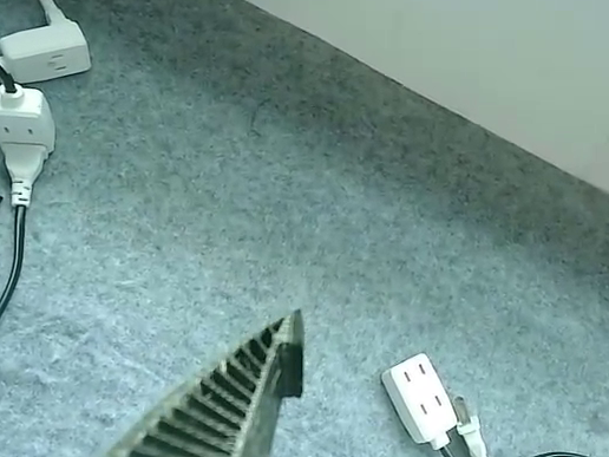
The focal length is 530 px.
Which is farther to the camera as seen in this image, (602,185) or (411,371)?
(602,185)

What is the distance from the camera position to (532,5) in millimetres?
366

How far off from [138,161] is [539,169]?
34.0cm

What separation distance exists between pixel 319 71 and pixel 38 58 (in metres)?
0.20

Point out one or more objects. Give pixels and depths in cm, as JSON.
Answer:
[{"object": "loose plug", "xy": [470, 432], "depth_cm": 34.2}]

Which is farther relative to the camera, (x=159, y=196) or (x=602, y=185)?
(x=602, y=185)

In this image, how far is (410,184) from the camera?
0.42 metres

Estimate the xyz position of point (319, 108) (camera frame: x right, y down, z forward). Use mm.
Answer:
(12, -97, 426)

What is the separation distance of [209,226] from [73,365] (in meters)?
0.12

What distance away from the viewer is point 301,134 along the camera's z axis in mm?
412

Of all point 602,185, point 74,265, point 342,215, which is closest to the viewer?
point 74,265

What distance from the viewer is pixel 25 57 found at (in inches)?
14.03

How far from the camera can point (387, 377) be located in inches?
13.56

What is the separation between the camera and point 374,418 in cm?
34.5

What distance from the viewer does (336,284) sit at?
37.4 cm

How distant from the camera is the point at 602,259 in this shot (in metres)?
0.45

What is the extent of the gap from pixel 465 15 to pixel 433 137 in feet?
0.33

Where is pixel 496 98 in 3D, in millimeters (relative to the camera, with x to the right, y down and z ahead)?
(162, -110, 439)
